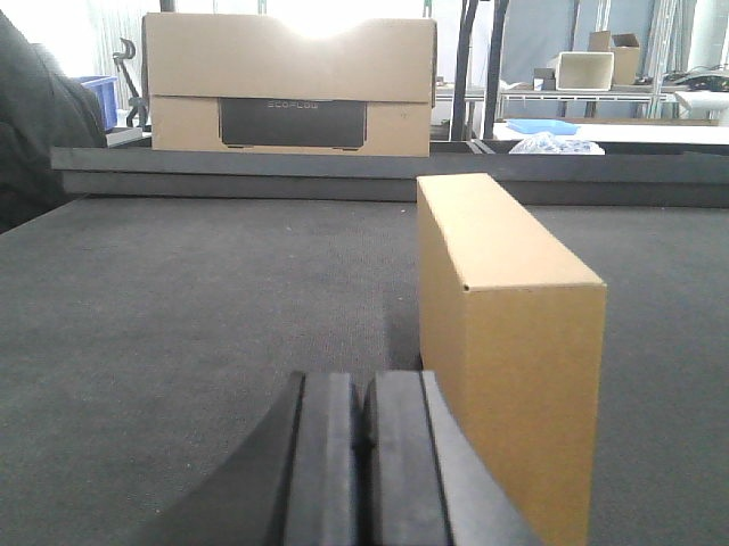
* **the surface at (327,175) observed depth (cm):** 93.3
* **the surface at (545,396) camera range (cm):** 22.6
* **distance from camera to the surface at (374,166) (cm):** 92.8
